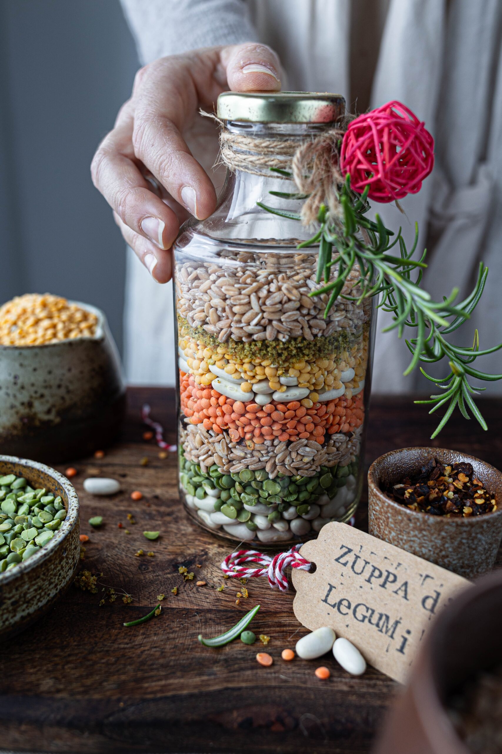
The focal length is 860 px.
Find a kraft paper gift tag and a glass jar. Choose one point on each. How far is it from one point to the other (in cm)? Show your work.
Kraft paper gift tag: at (372, 595), depth ≈ 34.9 cm
Glass jar: at (268, 348), depth ≈ 37.0 cm
Gap across the image ≈ 10.9 cm
Depth gap = 37.0 - 34.9 = 2.1 cm
Total distance = sqrt(gap across the image^2 + depth gap^2) = sqrt(10.9^2 + 2.1^2) = 11.1 cm
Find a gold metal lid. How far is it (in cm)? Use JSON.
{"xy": [280, 107], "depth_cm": 34.6}
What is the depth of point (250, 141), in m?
0.365
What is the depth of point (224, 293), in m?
0.370
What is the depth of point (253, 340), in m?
0.370
